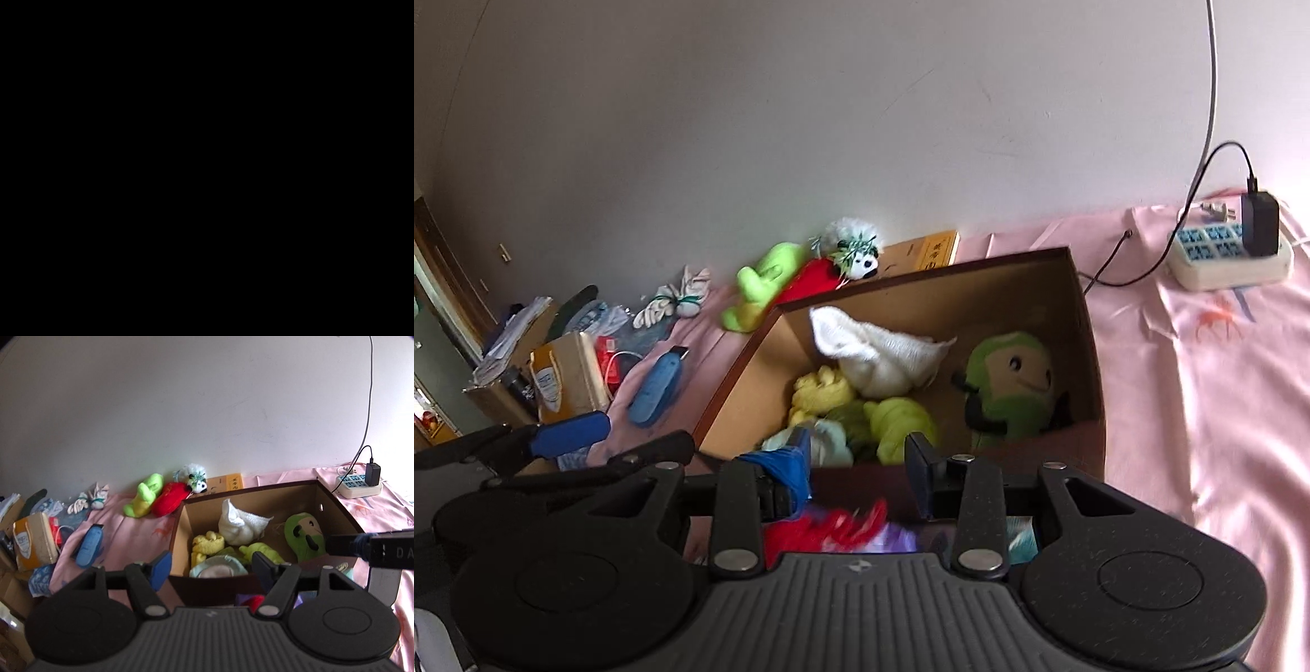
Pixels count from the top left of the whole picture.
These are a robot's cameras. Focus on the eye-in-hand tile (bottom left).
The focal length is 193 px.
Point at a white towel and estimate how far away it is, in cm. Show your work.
Location: (240, 524)
Edges: (233, 546), (247, 512)
Span in pixels = √((247 − 233)² + (546 − 512)²) = 37 px
Actual span ≈ 7.9 cm
Depth = focal length × actual span ÷ span in pixels = 193 × 7.9 ÷ 37 = 41.2 cm
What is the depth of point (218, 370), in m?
0.50
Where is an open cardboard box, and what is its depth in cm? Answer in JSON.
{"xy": [336, 501], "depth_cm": 32.1}
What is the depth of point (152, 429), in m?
0.62
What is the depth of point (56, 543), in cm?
51.9
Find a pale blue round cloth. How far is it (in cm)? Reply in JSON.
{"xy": [217, 568], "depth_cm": 33.5}
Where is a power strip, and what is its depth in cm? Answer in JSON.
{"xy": [358, 485], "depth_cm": 46.2}
